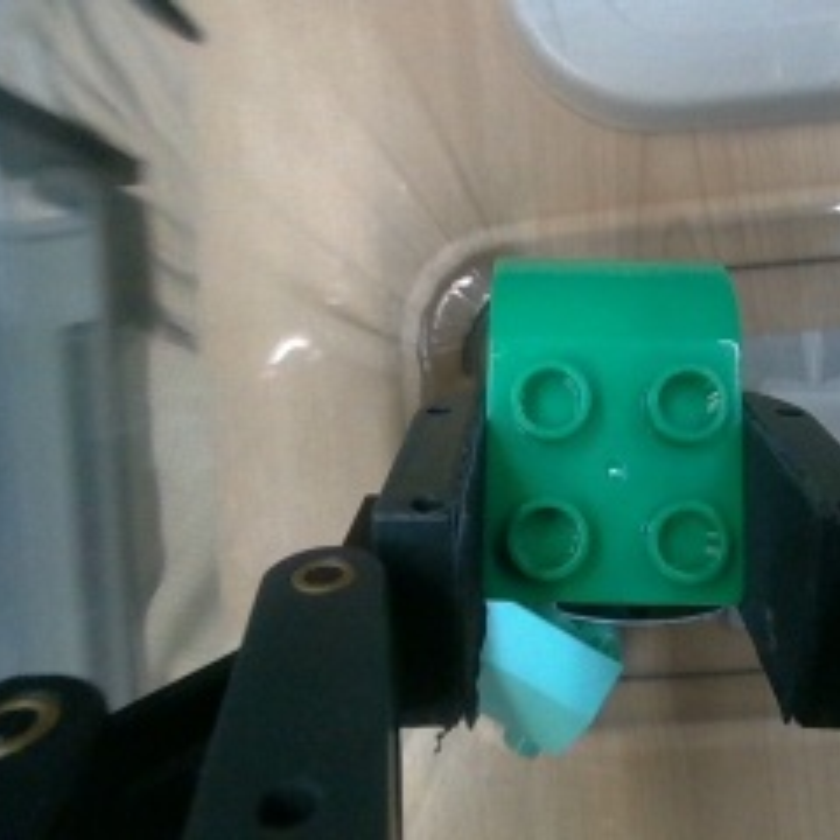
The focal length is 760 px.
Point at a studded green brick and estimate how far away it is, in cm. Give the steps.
Location: (610, 376)
Endpoints: (614, 264), (614, 603)
Apparent size = 603 - 264 = 339 px
Physical size ≈ 4.9 cm
Depth = focal length · physical size / apparent size = 760 · 4.9 / 339 = 11.0 cm
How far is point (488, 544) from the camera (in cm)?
9.9
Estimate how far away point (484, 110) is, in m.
0.194
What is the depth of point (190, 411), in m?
0.196
